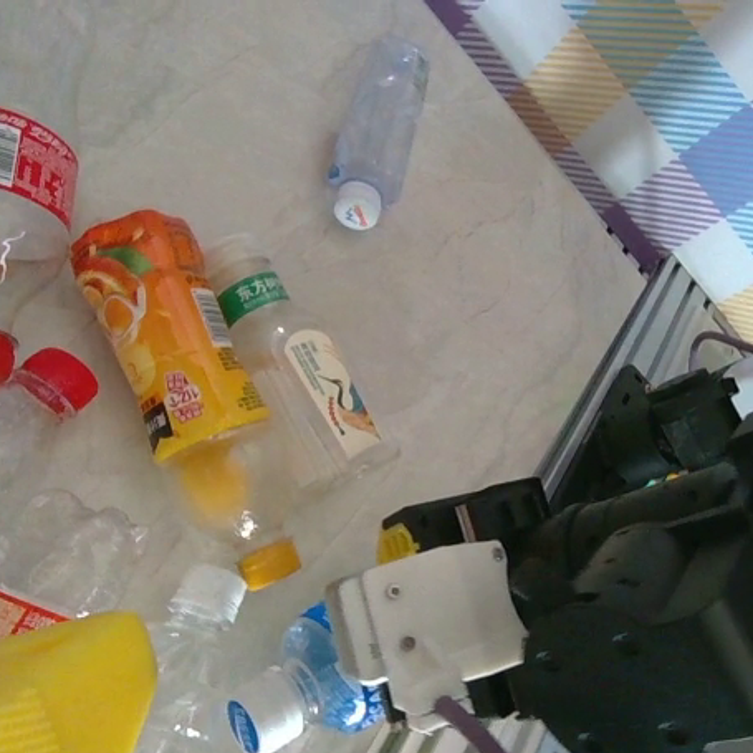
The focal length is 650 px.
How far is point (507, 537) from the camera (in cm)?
30.3
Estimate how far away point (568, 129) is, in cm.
74.5
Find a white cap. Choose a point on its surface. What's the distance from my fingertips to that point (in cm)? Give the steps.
Where the fingertips would meet: pixel (477, 645), depth ~ 9.3 cm
White cap: pixel (358, 206), depth ~ 46.0 cm
Forward = object depth - fingertip depth = 46.0 - 9.3 = 36.7 cm
Right of the fingertips ~ -8.1 cm
Down from the fingertips ~ -17.2 cm
Straight-line distance = sqrt(forward**2 + right**2 + down**2) = sqrt(36.7**2 + (-8.1)**2 + (-17.2)**2) = 41.3 cm
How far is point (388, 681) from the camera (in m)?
0.241
